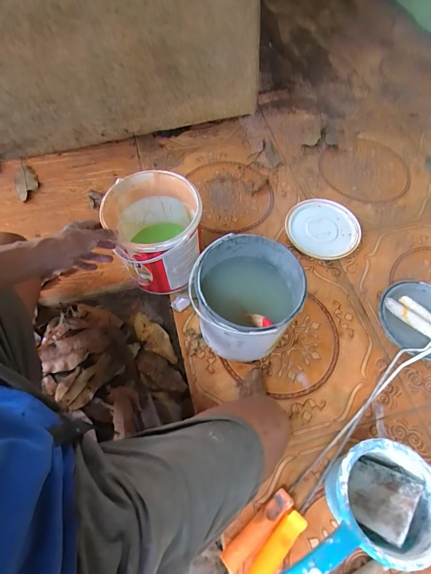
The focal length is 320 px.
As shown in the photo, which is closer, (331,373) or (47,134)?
(331,373)

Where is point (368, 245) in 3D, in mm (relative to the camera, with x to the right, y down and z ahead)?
(371, -102, 789)

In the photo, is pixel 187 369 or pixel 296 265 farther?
pixel 187 369

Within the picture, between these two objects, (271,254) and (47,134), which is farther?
(47,134)

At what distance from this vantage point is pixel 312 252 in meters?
0.778

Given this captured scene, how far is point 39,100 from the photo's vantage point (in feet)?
2.568

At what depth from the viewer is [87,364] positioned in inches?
25.97

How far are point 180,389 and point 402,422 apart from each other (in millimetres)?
419

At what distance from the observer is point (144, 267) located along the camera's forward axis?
2.032ft

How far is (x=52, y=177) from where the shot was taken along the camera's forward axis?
35.16 inches

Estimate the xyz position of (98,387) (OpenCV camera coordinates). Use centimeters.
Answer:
(-23.3, 20.0, 64.4)

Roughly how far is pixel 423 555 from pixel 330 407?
0.233 meters

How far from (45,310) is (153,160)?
0.506 meters

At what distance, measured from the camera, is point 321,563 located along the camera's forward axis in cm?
40.4

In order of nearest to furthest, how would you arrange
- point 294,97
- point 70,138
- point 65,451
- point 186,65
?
point 65,451, point 186,65, point 70,138, point 294,97

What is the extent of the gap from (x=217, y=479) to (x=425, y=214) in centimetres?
81.9

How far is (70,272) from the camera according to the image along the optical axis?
0.742m

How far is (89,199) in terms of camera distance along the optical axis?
86.2 cm

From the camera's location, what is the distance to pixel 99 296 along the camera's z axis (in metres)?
0.732

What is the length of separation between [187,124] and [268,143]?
9.51 inches

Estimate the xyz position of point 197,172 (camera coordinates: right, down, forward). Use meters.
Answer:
(-0.051, -0.320, 0.902)

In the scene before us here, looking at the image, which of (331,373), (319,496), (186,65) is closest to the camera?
(319,496)

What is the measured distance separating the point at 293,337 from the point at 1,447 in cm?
52.2
